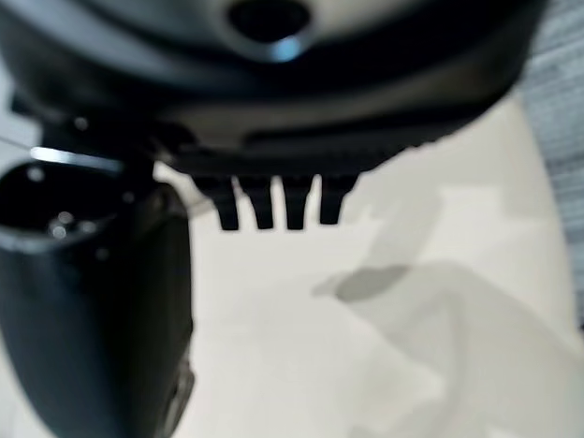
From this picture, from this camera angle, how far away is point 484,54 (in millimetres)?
49

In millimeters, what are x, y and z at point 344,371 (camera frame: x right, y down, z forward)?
(51, 149, 271)

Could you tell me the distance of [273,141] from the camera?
0.208ft

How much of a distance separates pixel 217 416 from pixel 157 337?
363 millimetres

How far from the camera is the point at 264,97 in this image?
50mm

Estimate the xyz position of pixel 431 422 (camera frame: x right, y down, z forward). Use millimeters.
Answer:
(111, 161, 218)

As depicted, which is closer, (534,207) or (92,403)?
(92,403)

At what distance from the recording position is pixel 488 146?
25.0 centimetres

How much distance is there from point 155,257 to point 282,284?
0.869 feet

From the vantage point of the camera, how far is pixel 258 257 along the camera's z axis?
381mm

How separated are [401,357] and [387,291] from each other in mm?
56

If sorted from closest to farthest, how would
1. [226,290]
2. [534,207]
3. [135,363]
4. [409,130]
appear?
[409,130]
[135,363]
[534,207]
[226,290]

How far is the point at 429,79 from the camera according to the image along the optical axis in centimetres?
5.0

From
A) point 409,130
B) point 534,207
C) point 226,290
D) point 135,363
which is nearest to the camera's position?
point 409,130

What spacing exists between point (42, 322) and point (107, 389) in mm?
28

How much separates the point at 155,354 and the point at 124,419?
20 millimetres

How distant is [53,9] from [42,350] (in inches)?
3.11

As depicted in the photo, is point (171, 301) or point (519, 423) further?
point (519, 423)

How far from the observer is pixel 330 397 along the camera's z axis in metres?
0.275

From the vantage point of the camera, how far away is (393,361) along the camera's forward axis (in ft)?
0.803

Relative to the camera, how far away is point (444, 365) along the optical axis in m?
0.222

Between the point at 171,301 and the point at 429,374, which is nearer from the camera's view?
the point at 171,301

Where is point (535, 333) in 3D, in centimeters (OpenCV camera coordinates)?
(18.6, 8.7, 21.1)
